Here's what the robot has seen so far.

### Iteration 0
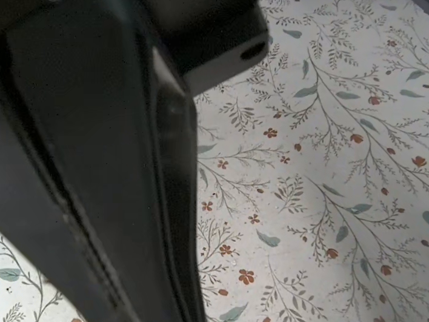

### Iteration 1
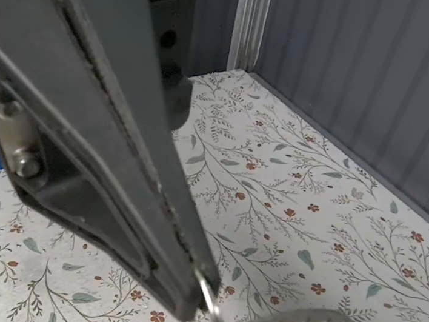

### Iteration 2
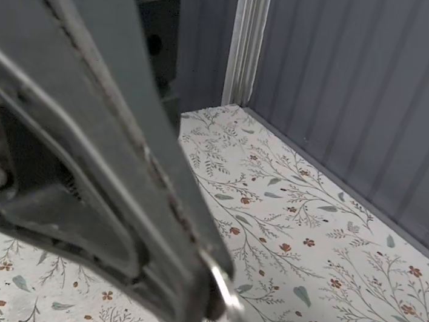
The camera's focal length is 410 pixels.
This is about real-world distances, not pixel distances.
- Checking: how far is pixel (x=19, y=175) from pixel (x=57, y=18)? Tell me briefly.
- distance from pixel (x=19, y=175) to pixel (x=57, y=18) is roughly 3.9 cm
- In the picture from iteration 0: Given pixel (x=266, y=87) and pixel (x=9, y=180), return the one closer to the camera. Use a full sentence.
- The nearer to the camera, of pixel (x=266, y=87) and pixel (x=9, y=180), is pixel (x=9, y=180).
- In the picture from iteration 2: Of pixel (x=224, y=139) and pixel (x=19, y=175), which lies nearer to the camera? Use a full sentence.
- When pixel (x=224, y=139) and pixel (x=19, y=175) are compared by distance to the camera, the closer is pixel (x=19, y=175).
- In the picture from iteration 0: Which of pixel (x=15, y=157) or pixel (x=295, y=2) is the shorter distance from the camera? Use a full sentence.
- Between pixel (x=15, y=157) and pixel (x=295, y=2), the lens is nearest to pixel (x=15, y=157).
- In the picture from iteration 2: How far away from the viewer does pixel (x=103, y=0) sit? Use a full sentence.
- From where the picture was taken, pixel (x=103, y=0) is about 8.5 cm away.
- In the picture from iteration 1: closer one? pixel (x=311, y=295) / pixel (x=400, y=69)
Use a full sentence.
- Comparing pixel (x=311, y=295) and pixel (x=400, y=69), the smaller distance from the camera belongs to pixel (x=311, y=295).
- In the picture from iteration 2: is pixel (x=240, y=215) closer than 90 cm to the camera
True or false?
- True.
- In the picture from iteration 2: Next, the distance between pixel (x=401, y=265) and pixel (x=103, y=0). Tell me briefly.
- The Euclidean distance from pixel (x=401, y=265) to pixel (x=103, y=0) measures 59.8 cm.
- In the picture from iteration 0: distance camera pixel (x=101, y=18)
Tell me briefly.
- The z-distance from the camera to pixel (x=101, y=18) is 6.6 cm.
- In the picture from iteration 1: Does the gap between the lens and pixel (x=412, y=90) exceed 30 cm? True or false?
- True.
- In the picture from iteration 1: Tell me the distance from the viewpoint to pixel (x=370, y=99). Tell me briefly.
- Along the camera's viewing axis, pixel (x=370, y=99) is 73.5 cm out.
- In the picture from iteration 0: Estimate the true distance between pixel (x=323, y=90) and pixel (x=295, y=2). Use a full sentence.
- Taking depth into account, pixel (x=323, y=90) and pixel (x=295, y=2) are 21.1 cm apart.
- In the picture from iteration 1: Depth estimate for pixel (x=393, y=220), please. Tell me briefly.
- The range from the camera to pixel (x=393, y=220) is 61.6 cm.
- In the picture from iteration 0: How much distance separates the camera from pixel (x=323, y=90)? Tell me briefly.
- Pixel (x=323, y=90) appears at a camera distance of 59.7 cm.
